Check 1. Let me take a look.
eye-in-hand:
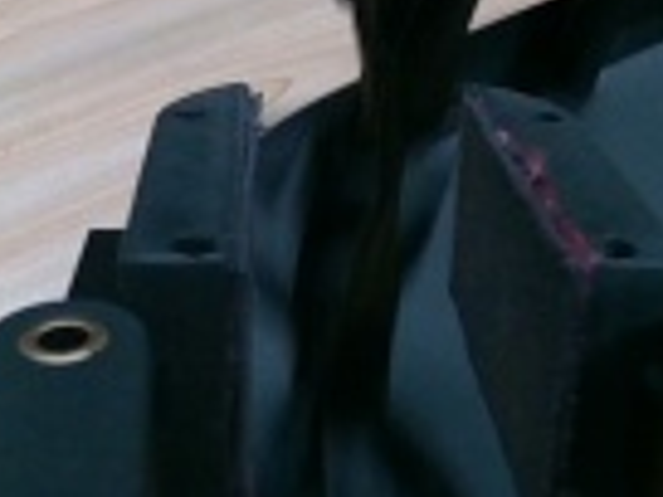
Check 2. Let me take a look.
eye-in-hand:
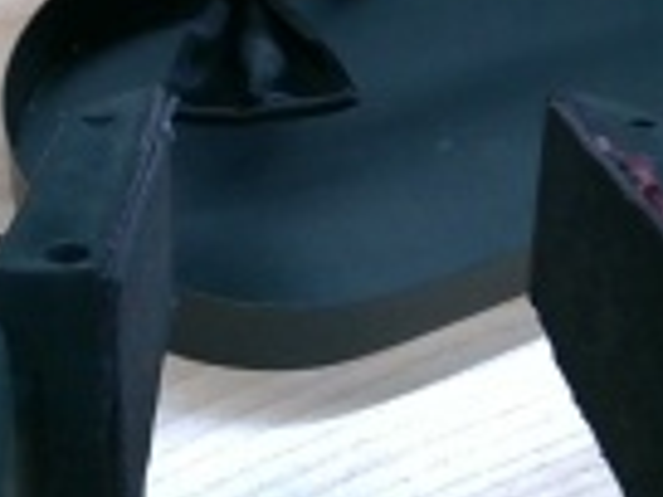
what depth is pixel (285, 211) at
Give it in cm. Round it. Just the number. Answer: 32
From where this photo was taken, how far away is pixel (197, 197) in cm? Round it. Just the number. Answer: 31
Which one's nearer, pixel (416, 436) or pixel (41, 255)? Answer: pixel (41, 255)
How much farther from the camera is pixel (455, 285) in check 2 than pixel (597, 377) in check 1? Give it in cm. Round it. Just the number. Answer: 20
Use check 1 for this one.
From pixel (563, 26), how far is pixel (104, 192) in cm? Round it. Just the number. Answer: 13
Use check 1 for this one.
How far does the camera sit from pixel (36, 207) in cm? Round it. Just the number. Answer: 28
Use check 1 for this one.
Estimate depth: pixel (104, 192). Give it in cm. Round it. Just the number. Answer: 28
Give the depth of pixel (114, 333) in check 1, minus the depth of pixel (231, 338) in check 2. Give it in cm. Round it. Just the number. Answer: -20
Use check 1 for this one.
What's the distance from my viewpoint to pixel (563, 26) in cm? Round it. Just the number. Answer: 28
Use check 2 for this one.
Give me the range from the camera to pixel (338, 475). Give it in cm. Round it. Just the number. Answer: 27
